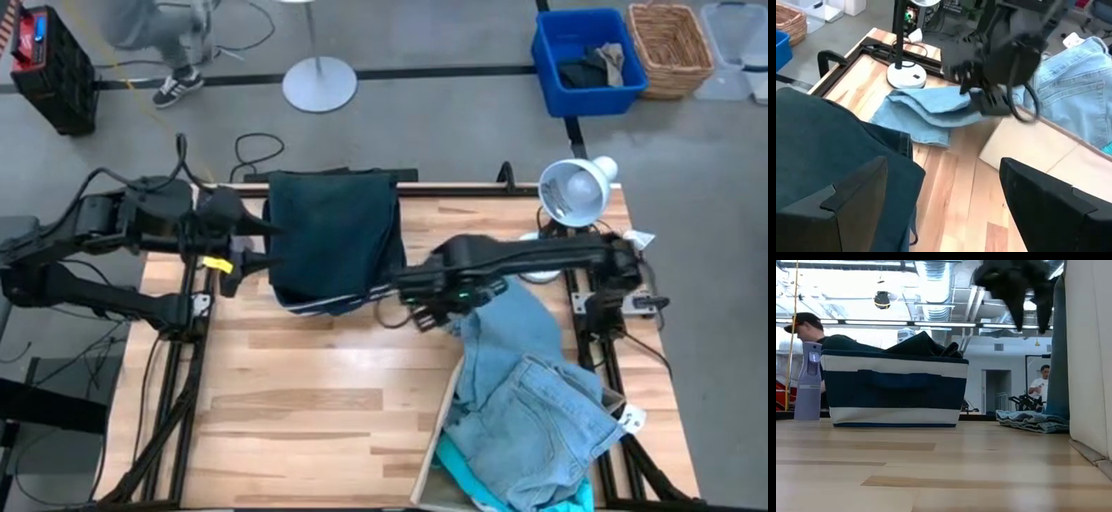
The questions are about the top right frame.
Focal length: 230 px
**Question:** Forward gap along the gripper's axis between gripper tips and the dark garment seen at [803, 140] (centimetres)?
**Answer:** 21.2cm

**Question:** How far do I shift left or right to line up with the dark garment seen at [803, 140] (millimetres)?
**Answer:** left by 191mm

